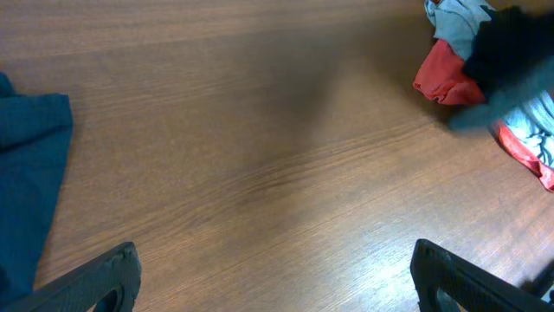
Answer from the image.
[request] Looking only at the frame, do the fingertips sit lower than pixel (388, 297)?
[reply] no
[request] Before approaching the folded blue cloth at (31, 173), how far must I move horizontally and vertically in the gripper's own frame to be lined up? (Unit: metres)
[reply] 0.252 m left; 0.069 m down
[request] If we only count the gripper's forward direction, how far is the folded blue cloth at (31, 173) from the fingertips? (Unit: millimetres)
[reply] 177 mm
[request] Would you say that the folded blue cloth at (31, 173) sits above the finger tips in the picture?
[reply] yes
